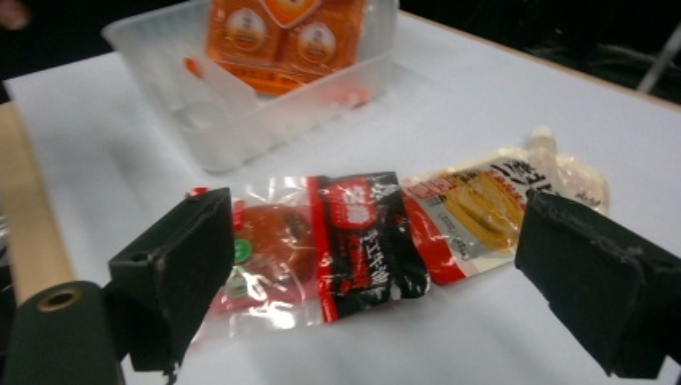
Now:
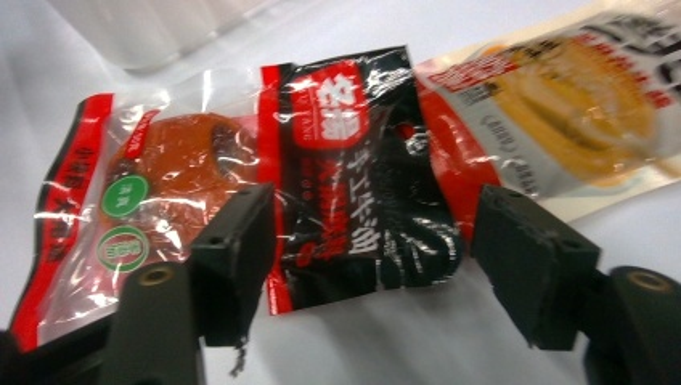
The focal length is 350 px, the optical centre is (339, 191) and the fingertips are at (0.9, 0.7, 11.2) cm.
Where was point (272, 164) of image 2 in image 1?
[320, 236]
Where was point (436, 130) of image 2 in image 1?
[413, 220]
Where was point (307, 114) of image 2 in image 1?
[338, 207]
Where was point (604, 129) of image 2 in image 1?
[500, 223]
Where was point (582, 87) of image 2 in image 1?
[489, 200]
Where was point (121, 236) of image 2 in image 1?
[235, 275]
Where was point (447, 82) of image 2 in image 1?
[418, 193]
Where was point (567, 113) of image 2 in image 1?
[481, 213]
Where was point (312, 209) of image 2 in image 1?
[346, 262]
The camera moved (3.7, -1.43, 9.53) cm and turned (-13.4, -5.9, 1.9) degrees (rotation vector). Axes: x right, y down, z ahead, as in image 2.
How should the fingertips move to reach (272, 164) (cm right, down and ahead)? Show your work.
In image 1: (320, 236)
Lens distortion: small
With the camera's turn undone = (320, 236) rotated by (13.4, 5.9, -1.9) degrees = (356, 154)
Disparity in x = 356 - 272 = 84 px
Pixels from centre = 356 - 339 = 17 px
Depth = (focal length × move right - pixels from centre × move ahead) / disparity = (350 × 3.7 - 17 × 9.53) / 84 = (1295 - 162.01) / 84 = 1132.99 / 84 = 13.5 cm
Right of the camera = (x - centre x) × depth / focal length = (272 - 339) × 13.5 / 350 = -2.6 cm
Down from the camera = (y - centre y) × depth / focal length = (164 - 191) × 13.5 / 350 = -1.0 cm
From the fingertips = (right, down, depth) - fingertips = (-2.6, -1.0, 13.5) - (0.9, 0.7, 11.2) = (-3.5, -1.7, 2.3) cm
If I closed now, would that point be between the fingertips? no
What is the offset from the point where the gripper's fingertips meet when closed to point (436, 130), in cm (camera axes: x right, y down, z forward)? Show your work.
In image 1: (413, 220)
Lens distortion: small
With the camera's turn undone = (413, 220) rotated by (13.4, 5.9, -1.9) degrees = (452, 134)
Disparity in x = 452 - 436 = 16 px
Pixels from centre = 452 - 339 = 113 px
Depth = (focal length × move right - pixels from centre × move ahead) / disparity = (350 × 3.7 - 113 × 9.53) / 16 = (1295 - 1076.89) / 16 = 218.11 / 16 = 13.6 cm
Right of the camera = (x - centre x) × depth / focal length = (436 - 339) × 13.6 / 350 = 3.8 cm
Down from the camera = (y - centre y) × depth / focal length = (130 - 191) × 13.6 / 350 = -2.4 cm
From the fingertips = (right, down, depth) - fingertips = (3.8, -2.4, 13.6) - (0.9, 0.7, 11.2) = (2.9, -3.1, 2.4) cm
If I closed now, would that point be between the fingertips? no
